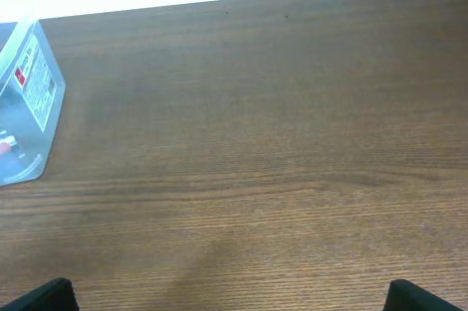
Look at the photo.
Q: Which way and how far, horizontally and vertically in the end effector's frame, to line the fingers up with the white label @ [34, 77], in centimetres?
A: Shift 18.3 cm left and 3.2 cm up.
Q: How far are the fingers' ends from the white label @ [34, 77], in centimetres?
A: Looks like 30.1 cm.
